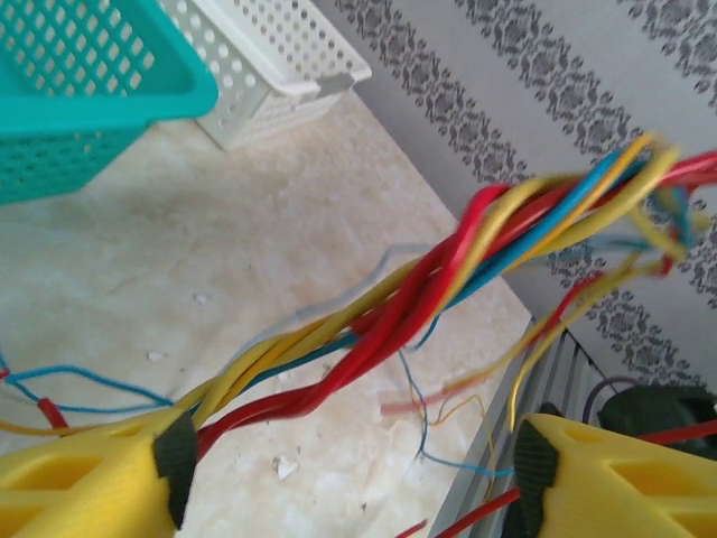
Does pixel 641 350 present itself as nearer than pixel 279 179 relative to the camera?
No

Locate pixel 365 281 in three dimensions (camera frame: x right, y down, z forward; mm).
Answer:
(14, 8, 410)

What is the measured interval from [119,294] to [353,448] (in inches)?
6.94

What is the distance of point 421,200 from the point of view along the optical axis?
59.4 centimetres

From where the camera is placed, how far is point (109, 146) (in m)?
0.229

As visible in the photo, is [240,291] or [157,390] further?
[240,291]

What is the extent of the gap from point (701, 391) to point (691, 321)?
30.9 centimetres

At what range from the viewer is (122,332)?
0.239 meters

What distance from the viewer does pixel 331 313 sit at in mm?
355

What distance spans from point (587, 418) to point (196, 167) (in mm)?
534

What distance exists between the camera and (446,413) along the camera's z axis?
0.379m

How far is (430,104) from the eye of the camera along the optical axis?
26.89 inches

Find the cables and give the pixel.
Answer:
(426, 291)

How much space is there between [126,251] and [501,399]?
0.372m

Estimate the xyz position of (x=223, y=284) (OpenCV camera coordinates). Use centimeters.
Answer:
(-8.7, 0.8, 30.2)

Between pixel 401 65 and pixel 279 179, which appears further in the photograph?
pixel 401 65

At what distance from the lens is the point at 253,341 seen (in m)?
0.292

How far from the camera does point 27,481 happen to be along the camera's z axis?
2.65 inches
